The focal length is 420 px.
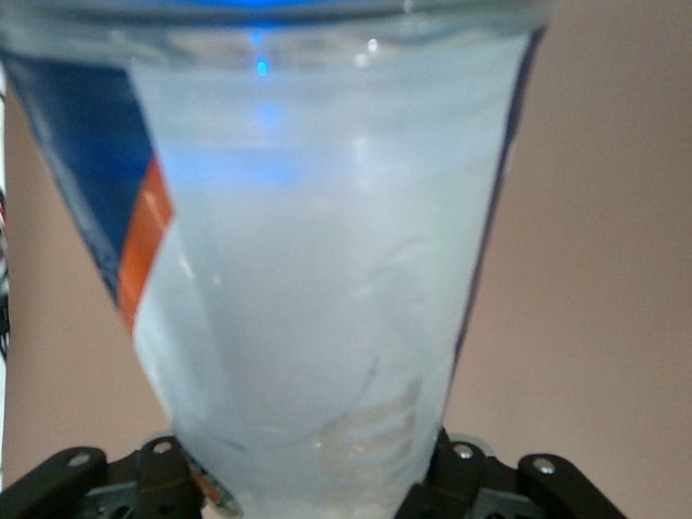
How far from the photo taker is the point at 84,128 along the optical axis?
0.721ft

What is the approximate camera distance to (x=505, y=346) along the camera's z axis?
0.303 m

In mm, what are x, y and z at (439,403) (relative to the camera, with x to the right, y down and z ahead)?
(42, 65, 194)

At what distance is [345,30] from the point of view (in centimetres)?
20.9

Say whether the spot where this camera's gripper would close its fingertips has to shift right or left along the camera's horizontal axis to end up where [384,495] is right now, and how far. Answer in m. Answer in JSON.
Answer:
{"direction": "right", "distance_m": 0.021}

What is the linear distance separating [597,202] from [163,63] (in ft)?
0.911

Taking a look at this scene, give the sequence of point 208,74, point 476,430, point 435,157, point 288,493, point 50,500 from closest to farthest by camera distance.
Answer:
point 50,500 < point 288,493 < point 208,74 < point 435,157 < point 476,430

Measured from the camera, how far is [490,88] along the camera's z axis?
25.5 centimetres

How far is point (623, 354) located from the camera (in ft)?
0.950

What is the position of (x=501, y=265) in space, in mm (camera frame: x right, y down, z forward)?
(108, 1, 298)

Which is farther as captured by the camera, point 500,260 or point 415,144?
point 500,260

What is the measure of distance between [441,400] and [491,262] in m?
0.123

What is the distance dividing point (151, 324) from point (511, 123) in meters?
0.257

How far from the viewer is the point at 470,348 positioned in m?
0.308

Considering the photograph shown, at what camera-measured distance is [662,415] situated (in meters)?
0.289

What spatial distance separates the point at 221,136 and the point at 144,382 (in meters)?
0.274

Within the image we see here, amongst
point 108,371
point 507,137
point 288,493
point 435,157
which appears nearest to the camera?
point 288,493

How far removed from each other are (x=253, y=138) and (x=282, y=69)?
4.1 centimetres

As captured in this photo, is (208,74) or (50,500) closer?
(50,500)

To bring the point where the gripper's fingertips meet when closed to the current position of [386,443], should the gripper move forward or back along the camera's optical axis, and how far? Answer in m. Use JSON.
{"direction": "back", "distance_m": 0.032}

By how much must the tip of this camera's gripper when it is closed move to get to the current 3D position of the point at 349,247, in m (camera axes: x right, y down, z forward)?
(0.010, -0.069, 0.007)

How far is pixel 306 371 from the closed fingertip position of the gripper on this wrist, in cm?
3.2

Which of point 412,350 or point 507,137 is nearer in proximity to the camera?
point 412,350

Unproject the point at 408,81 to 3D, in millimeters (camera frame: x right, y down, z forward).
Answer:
(29, -90, 207)

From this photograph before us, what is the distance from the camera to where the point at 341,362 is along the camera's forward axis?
148 mm

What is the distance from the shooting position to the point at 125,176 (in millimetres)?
194

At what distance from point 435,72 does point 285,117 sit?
88mm
